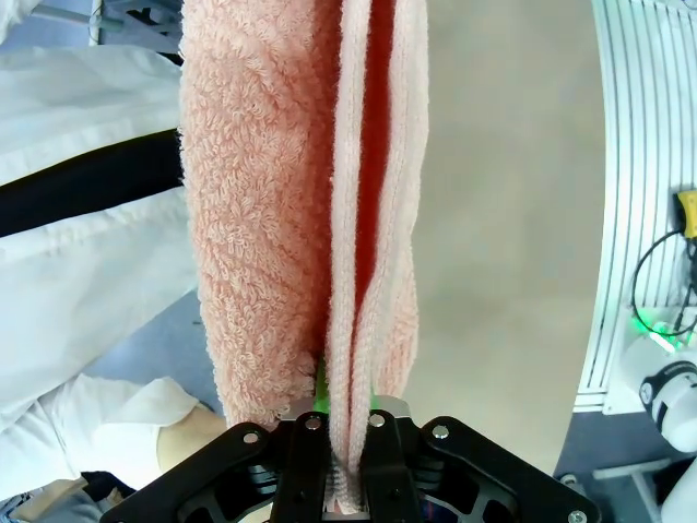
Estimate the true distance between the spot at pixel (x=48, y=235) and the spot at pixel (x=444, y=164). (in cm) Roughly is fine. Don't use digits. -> forty-nine centimetres
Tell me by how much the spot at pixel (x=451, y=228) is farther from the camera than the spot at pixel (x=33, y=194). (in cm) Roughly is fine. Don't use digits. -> twenty centimetres
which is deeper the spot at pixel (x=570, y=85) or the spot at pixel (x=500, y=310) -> the spot at pixel (x=500, y=310)
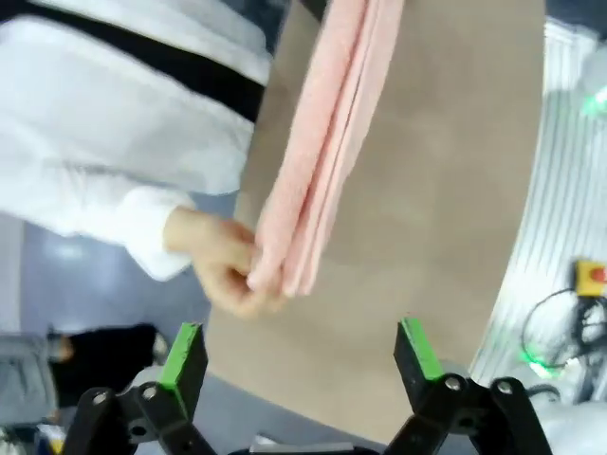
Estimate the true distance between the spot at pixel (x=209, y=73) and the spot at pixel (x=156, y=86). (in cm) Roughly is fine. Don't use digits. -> thirteen centimetres
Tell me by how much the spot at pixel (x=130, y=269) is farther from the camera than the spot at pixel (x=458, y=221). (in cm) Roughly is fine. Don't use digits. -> one hundred thirty-seven centimetres
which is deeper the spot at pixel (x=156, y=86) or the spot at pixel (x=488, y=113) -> the spot at pixel (x=488, y=113)
